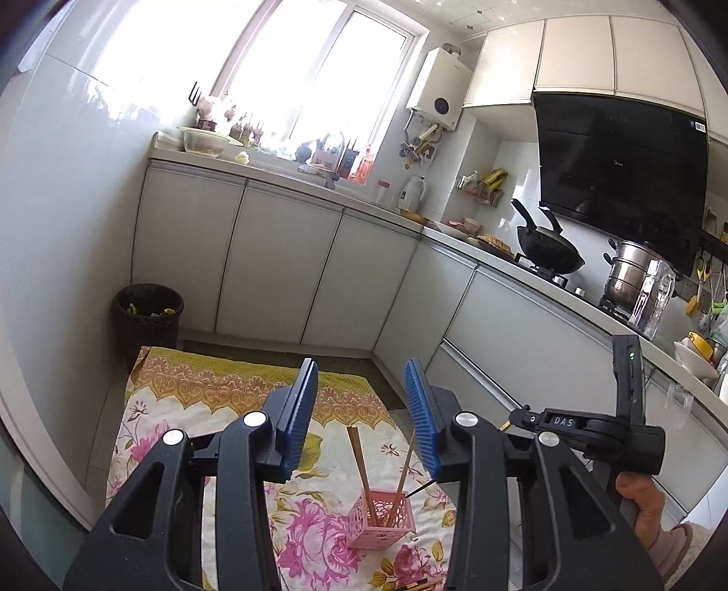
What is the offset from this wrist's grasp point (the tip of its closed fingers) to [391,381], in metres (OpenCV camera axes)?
(0.134, 0.385, 1.224)

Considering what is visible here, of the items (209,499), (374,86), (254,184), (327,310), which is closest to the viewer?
(209,499)

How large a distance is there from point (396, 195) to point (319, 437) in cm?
152.7

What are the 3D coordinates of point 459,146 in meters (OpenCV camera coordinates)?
(0.594, -0.942, 1.500)

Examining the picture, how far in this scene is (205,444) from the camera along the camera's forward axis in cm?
6.7

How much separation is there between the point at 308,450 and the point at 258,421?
1.645 ft

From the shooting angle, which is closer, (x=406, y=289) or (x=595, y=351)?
(x=595, y=351)

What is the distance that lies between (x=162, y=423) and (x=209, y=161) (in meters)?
0.835

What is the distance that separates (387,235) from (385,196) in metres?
0.569

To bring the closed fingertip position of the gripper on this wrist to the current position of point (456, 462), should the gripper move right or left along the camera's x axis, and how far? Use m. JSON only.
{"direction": "right", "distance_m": 0.026}

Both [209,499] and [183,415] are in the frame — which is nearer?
[209,499]

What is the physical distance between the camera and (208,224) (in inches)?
35.10

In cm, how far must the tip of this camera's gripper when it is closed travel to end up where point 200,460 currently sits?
8.5

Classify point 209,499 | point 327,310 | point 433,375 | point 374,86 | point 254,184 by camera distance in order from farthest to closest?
point 374,86 > point 327,310 > point 433,375 > point 254,184 > point 209,499

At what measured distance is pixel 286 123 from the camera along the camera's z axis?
1391mm

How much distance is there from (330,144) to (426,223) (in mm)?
728

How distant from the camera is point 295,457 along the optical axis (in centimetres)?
7.4

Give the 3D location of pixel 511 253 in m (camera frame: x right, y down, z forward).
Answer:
(0.756, -0.227, 1.294)

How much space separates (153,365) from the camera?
48.0 centimetres

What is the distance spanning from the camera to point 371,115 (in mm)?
1560

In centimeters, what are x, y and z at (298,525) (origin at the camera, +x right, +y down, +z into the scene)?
(-10.5, 36.2, 32.6)

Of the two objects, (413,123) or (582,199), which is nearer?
(582,199)

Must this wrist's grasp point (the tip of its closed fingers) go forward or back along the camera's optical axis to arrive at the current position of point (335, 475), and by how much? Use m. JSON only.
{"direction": "forward", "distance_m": 0.324}

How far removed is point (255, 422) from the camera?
7.3cm

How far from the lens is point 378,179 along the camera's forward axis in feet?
5.388

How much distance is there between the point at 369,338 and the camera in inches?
57.10

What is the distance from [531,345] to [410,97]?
1.574 m
